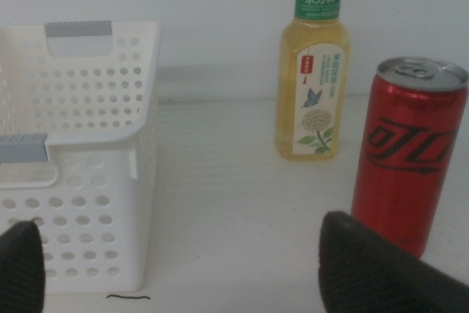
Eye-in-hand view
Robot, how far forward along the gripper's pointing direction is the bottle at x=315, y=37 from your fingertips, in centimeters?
32.7 centimeters.
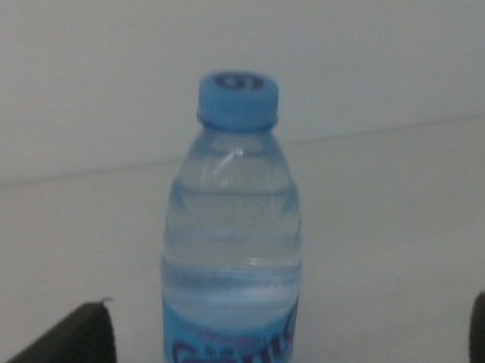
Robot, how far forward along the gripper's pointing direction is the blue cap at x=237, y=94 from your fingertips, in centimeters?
10.6 centimeters.
